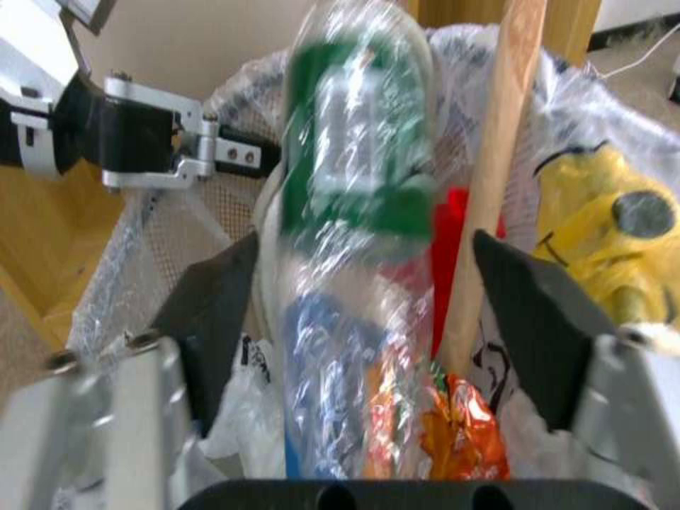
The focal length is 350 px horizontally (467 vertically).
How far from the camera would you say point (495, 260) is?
0.364ft

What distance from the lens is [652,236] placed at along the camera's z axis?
10.1 cm

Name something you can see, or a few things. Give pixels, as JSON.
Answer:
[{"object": "wooden stick", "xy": [496, 141]}, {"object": "clear green-labelled bottle", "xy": [354, 213]}]

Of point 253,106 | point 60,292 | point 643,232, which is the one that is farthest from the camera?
point 60,292

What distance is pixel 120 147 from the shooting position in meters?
0.155

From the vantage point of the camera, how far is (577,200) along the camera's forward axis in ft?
0.399

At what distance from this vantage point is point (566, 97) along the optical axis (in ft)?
0.424

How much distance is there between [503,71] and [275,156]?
134 millimetres

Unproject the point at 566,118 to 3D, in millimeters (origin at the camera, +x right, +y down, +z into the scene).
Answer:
(85, -38, 127)

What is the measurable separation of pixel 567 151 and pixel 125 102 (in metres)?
0.185

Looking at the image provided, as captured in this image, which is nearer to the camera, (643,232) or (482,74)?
(643,232)

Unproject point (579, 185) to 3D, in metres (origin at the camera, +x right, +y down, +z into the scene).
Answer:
(0.086, -0.019, 0.122)

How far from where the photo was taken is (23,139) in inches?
5.78

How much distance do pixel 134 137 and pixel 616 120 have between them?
19.6 centimetres

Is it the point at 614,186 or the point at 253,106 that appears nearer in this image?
the point at 614,186

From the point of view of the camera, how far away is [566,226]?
12.3cm

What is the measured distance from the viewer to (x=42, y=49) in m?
0.140
